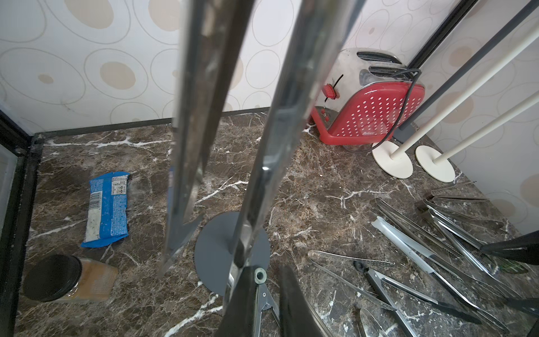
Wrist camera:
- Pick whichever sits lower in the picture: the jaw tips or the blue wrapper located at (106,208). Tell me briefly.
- In the picture, the jaw tips appear lower than the blue wrapper located at (106,208).
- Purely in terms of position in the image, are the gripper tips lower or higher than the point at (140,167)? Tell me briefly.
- The gripper tips are lower in the image.
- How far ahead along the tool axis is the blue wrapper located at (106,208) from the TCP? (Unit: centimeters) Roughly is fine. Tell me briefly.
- Approx. 20 centimetres.
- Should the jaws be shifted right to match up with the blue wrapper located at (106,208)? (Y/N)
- N
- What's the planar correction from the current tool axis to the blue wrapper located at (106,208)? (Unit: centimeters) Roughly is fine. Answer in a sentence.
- It's 28 centimetres left and 12 centimetres down in the gripper's frame.
